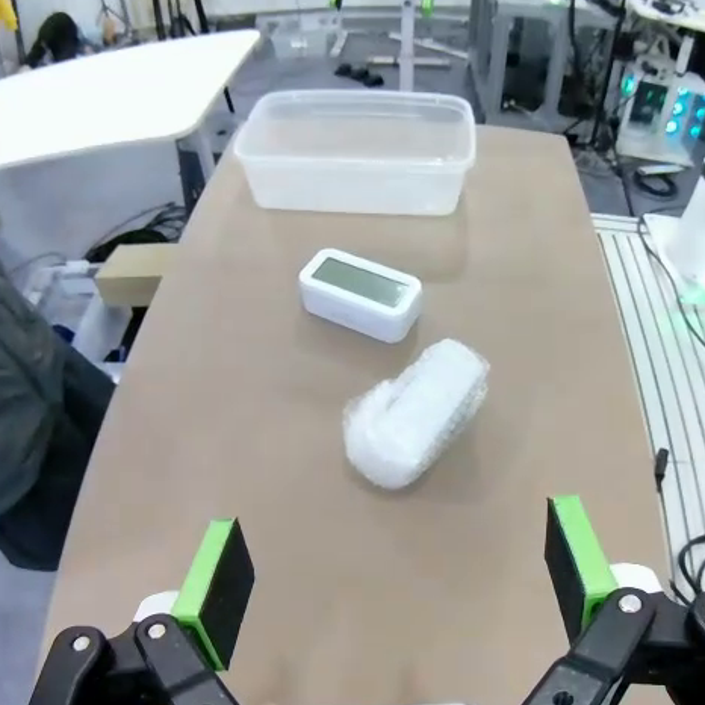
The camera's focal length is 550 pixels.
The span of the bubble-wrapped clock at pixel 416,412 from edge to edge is 80 millimetres.
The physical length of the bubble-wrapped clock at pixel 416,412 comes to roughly 160 millimetres.
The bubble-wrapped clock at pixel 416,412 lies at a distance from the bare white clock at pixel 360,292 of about 187 millimetres.
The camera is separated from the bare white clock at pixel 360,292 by 608 millimetres.
